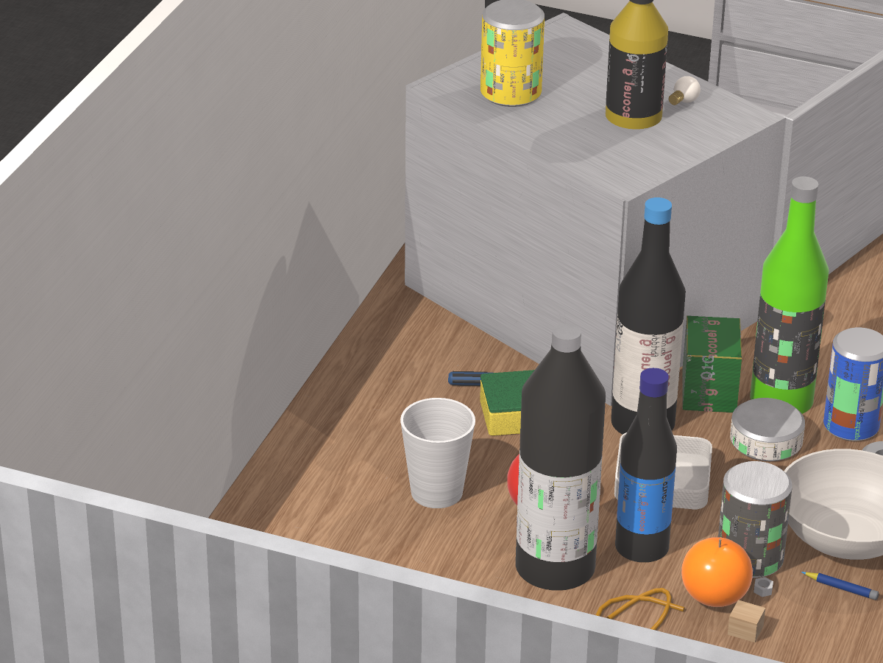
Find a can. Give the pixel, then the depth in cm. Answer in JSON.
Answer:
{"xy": [512, 52], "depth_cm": 301.9}

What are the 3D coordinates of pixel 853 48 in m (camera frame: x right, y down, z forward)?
(0.701, -0.481, 4.361)

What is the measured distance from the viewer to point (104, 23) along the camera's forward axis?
213.08 inches

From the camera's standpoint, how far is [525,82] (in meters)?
3.046

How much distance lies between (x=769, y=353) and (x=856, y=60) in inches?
58.64

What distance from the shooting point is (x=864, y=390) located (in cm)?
295.7

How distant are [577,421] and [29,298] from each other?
584mm

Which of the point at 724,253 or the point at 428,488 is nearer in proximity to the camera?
the point at 428,488

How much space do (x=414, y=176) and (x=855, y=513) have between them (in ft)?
2.274

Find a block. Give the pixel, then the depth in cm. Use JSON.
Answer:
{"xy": [746, 621], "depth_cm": 270.0}

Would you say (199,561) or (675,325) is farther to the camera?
(675,325)

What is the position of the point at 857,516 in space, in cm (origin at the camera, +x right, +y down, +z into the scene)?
(46.8, 20.8, 288.1)

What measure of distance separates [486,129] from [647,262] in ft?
0.905

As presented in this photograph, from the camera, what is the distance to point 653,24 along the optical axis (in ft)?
9.717

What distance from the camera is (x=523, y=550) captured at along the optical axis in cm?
277.1

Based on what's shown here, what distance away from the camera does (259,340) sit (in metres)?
3.064

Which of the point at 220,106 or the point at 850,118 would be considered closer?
the point at 220,106

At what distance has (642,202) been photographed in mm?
2912

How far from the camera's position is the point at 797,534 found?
9.232ft
